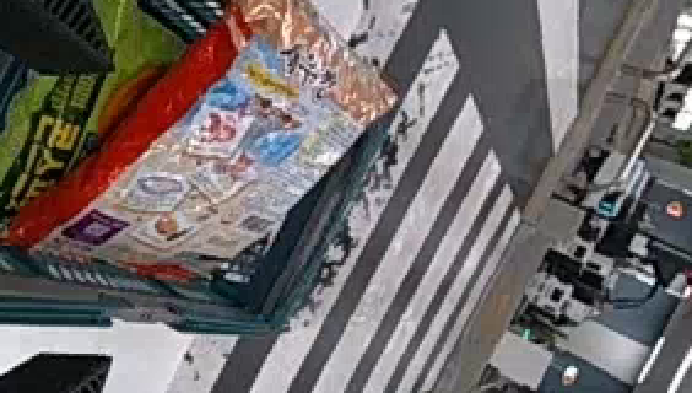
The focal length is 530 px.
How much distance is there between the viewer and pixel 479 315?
252.26 inches

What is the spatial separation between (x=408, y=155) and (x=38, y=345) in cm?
251.0

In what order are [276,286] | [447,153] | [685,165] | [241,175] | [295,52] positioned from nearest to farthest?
[295,52], [241,175], [276,286], [447,153], [685,165]

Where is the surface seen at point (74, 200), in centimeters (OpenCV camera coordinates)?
(-14.6, 0.2, 27.5)

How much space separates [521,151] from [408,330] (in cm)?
190.1

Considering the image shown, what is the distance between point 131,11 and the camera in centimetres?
29.2

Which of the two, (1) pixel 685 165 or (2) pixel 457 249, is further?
(1) pixel 685 165

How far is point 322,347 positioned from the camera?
9.726 ft

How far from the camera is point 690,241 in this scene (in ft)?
41.619

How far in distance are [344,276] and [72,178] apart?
8.466 ft

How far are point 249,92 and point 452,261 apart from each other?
4.367 meters

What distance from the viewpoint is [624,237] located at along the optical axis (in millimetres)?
9162

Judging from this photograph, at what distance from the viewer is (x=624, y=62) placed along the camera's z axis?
643.7 cm

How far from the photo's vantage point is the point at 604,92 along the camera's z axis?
6228 millimetres

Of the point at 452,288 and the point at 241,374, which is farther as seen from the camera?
the point at 452,288

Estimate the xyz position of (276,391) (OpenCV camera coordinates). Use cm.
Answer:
(-36.5, 101.2, 270.1)

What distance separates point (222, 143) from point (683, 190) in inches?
586.07

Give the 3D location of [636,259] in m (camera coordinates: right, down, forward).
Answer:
(5.479, 1.198, 10.456)

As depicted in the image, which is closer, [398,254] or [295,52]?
[295,52]

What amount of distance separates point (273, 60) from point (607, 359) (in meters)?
14.277

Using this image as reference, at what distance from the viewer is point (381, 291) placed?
338.7 cm

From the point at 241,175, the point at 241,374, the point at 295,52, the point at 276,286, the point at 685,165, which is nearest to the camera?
the point at 295,52

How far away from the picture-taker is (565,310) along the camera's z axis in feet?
29.245
